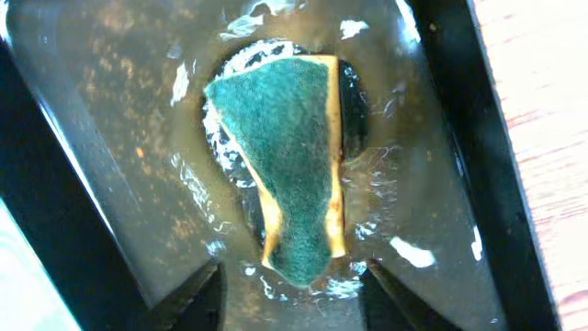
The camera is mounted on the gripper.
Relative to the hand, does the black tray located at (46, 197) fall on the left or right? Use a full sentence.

Horizontally, the black tray is offset from the gripper to the left.

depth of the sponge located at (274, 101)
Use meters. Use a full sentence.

Looking through the camera, the sponge is about 0.108 meters away.

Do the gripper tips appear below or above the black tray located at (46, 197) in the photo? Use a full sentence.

In the photo, the gripper tips are below the black tray located at (46, 197).

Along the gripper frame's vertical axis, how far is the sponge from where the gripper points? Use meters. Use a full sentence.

In the gripper frame, the vertical correction needed to align with the sponge is 0.047 meters up.

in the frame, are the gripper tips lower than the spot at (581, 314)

No.

